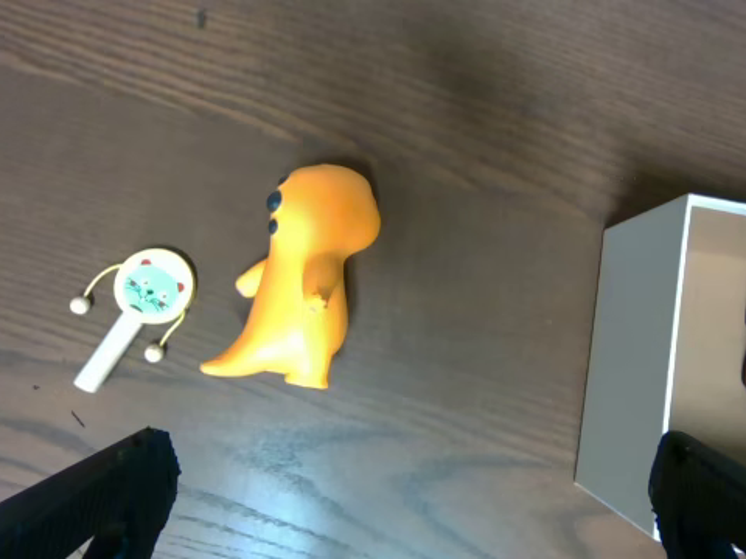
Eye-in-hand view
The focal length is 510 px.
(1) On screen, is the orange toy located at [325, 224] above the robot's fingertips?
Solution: Yes.
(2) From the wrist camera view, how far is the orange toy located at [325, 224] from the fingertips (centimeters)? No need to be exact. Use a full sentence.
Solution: The separation between the fingertips and the orange toy located at [325, 224] measures 22 cm.
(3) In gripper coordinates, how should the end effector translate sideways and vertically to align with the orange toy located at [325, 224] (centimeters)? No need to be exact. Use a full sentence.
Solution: The sideways and vertical offset from the gripper's axis to the orange toy located at [325, 224] is 5 cm to the left and 3 cm down.
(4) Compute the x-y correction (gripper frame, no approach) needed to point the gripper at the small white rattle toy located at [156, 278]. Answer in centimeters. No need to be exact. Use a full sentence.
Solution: The in-plane displacement from the gripper axis to the small white rattle toy located at [156, 278] amounts to 17 cm to the left and 7 cm down.
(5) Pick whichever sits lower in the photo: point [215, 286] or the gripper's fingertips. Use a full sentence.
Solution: In the photo, the gripper's fingertips appear lower than point [215, 286].
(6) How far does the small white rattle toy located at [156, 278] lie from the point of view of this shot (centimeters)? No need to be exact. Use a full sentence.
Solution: The small white rattle toy located at [156, 278] sits 34 cm from the camera.
